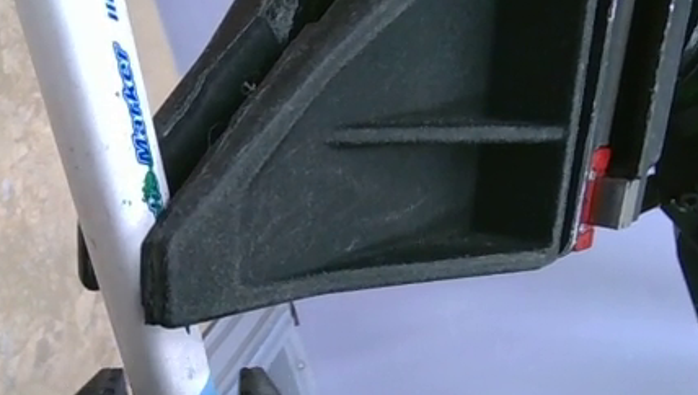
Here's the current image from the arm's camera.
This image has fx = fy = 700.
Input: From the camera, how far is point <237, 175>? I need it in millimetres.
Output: Roughly 97 mm
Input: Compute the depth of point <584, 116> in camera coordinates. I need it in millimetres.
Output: Roughly 135 mm
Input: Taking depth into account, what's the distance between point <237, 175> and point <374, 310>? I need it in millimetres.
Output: Roughly 684 mm
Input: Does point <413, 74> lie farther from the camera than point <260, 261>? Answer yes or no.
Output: Yes
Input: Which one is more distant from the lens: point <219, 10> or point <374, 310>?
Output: Point <374, 310>
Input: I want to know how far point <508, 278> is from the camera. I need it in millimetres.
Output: Roughly 710 mm
